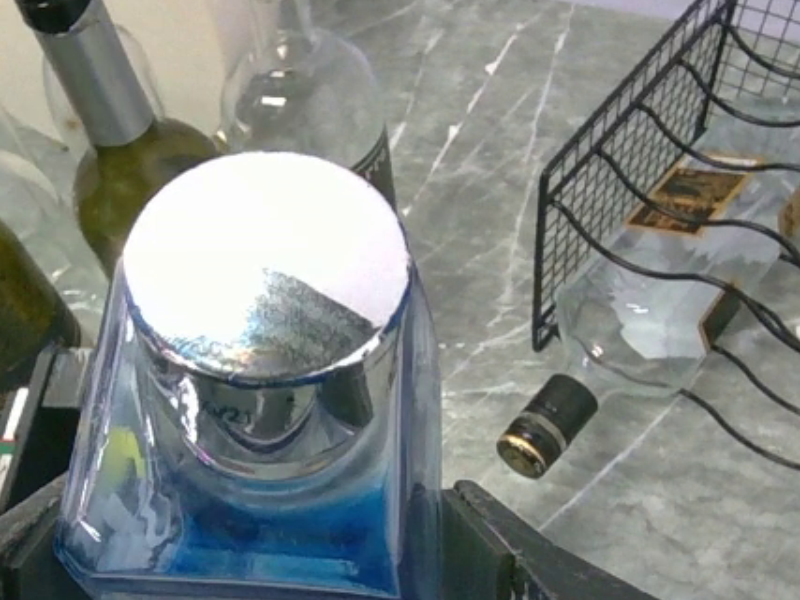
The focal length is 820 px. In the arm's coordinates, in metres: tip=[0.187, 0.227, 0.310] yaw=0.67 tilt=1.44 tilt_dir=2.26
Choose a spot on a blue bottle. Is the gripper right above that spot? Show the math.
Blue bottle: pixel (250, 527)
Spot straight below the gripper: (275, 499)
Error right in the picture ≈ 0.003 m
Error up in the picture ≈ -0.017 m
Picture right, in the arm's axes = (cos(yaw), sin(yaw)) = (cos(0.67), sin(0.67)) = (0.784, 0.621)
Picture up, in the arm's axes = (-sin(yaw), cos(yaw)) = (-0.621, 0.784)
Move = error right · picture right + error up · picture up = 0.003 · (0.784, 0.621) + (-0.017) · (-0.621, 0.784) = (0.013, -0.011) m
New position = tip + move = (0.187, 0.227) + (0.013, -0.011) = (0.200, 0.216) m
Distance to move = √(0.013² + (-0.011)²) = 0.017 m
Lined up (within 0.02 m)? 0.017 < 0.02, so yes
